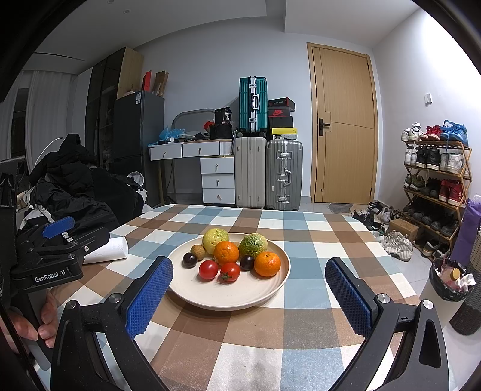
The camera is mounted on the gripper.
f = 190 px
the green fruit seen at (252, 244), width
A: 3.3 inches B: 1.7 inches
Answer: B
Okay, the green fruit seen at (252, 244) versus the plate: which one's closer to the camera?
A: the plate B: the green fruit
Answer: A
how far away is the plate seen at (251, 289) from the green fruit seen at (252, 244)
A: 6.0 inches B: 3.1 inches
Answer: B
